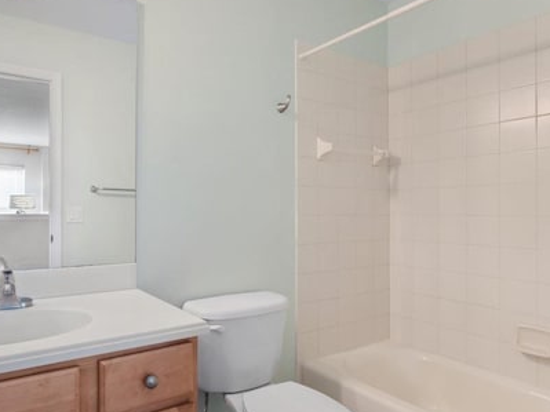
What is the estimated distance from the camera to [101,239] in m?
1.48

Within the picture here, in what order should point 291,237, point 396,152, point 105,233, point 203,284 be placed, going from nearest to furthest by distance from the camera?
point 105,233
point 203,284
point 291,237
point 396,152

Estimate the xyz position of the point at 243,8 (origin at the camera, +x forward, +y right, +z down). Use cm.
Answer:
(190, -15, -91)

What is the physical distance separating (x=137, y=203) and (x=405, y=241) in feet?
5.30

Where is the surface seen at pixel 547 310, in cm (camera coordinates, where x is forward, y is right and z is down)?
(198, 119, 46)

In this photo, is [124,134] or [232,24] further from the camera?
[232,24]

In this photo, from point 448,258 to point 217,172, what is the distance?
1.34 m

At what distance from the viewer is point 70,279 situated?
4.61 ft

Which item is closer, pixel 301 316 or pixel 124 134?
pixel 124 134

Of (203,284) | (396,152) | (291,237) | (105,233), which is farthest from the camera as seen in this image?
(396,152)

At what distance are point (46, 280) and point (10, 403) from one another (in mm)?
588

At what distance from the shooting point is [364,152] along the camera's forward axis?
2376 mm

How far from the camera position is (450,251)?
90.8 inches

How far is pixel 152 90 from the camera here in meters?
1.61

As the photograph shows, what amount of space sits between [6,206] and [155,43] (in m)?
0.85

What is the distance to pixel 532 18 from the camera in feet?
6.66

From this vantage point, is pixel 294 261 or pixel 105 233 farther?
pixel 294 261

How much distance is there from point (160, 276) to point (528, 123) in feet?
5.84

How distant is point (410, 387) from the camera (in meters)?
2.27

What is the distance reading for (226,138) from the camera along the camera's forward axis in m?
1.84

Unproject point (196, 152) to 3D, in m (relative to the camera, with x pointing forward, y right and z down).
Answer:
(1.74, -0.34, -0.23)

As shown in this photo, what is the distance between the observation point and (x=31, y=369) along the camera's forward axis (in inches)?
34.3

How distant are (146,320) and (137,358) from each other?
0.13 meters
